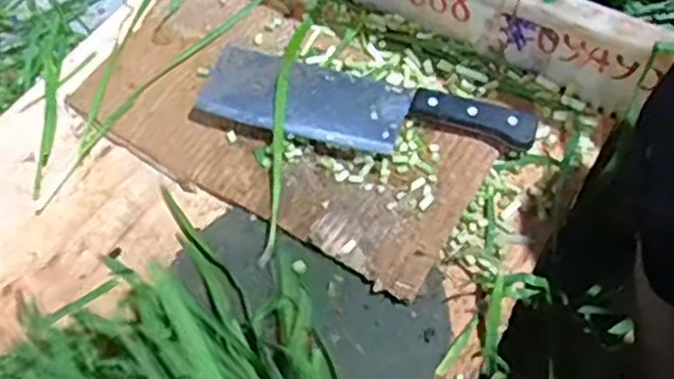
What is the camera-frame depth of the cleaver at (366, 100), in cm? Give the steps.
Edge pixels: (208, 76), (528, 148)
Real size parallel to the image plane: about 27.1 cm
Apparent size = sqrt((528 - 208)^2 + (148 - 76)^2) = 328 px
Focal length: about 710 px
Depth = focal length * real size / apparent size = 710 * 27.1 / 328 = 58.7 cm
